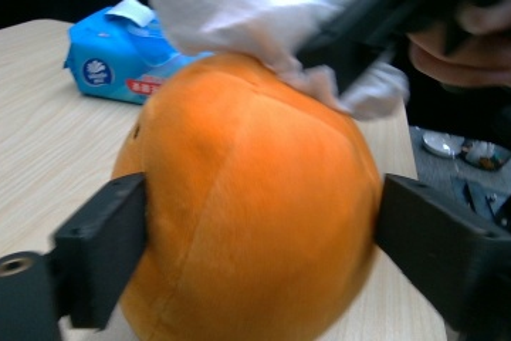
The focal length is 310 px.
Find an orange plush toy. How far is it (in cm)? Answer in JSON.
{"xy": [253, 159], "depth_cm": 7.2}
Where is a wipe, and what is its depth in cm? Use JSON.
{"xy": [259, 29], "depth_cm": 9.3}
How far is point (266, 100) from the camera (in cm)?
9.2
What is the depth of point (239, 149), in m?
0.072
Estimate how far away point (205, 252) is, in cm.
7.3
